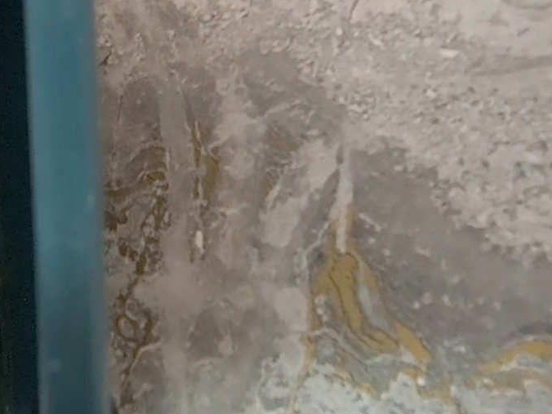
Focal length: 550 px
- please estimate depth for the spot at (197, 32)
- Approximately 137 millimeters.
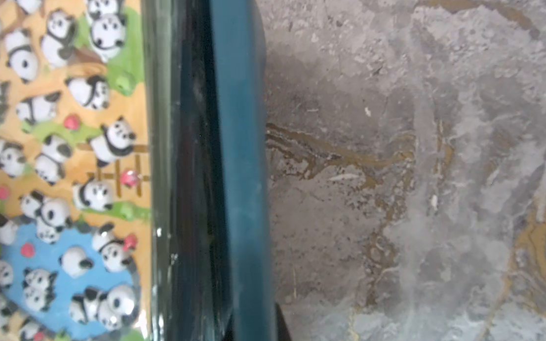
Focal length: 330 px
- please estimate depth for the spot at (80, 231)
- Approximately 87 millimeters.
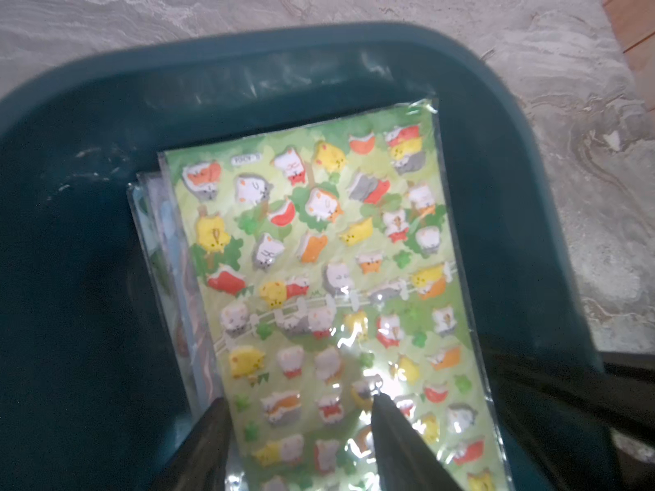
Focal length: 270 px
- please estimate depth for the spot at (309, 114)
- Approximately 97 millimeters.
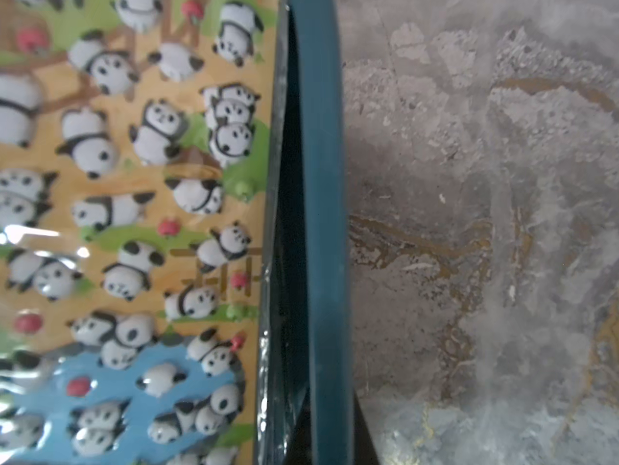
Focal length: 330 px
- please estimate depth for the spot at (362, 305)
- Approximately 126 millimeters.
